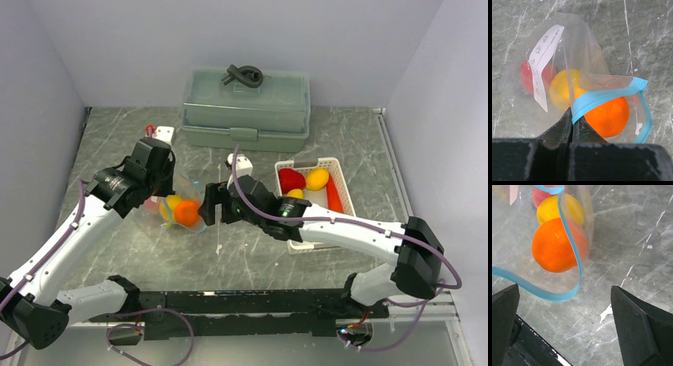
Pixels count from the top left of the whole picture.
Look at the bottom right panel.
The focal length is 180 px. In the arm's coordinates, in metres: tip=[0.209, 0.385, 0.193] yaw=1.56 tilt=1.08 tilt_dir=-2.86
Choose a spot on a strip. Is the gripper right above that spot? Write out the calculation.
Strip: at (534, 288)
Where the gripper would land: (619, 290)
Offset right in the picture ≈ -0.068 m
Offset up in the picture ≈ 0.001 m
Picture right, in the arm's axes = (cos(yaw), sin(yaw)) = (cos(1.56), sin(1.56)) = (0.011, 1.000)
Picture up, in the arm's axes = (-sin(yaw), cos(yaw)) = (-1.000, 0.011)
Move = offset right * picture right + offset up * picture up = -0.068 * (0.011, 1.000) + 0.001 * (-1.000, 0.011) = (-0.002, -0.068) m
Target = tip + move = (0.209, 0.385) + (-0.002, -0.068) = (0.207, 0.317) m
Distance to move = sqrt((-0.002)^2 + (-0.068)^2) = 0.068 m
Lined up (within 0.02 m)? 0.068 >= 0.02, so no
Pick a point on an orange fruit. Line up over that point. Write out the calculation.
Orange fruit: at (555, 245)
Where the gripper would land: (619, 290)
Offset right in the picture ≈ -0.038 m
Offset up in the picture ≈ 0.052 m
Picture right, in the arm's axes = (cos(yaw), sin(yaw)) = (cos(1.56), sin(1.56)) = (0.011, 1.000)
Picture up, in the arm's axes = (-sin(yaw), cos(yaw)) = (-1.000, 0.011)
Move = offset right * picture right + offset up * picture up = -0.038 * (0.011, 1.000) + 0.052 * (-1.000, 0.011) = (-0.052, -0.037) m
Target = tip + move = (0.209, 0.385) + (-0.052, -0.037) = (0.157, 0.348) m
Distance to move = sqrt((-0.052)^2 + (-0.037)^2) = 0.064 m
Already lined up (within 0.02 m)? 0.064 >= 0.02, so no
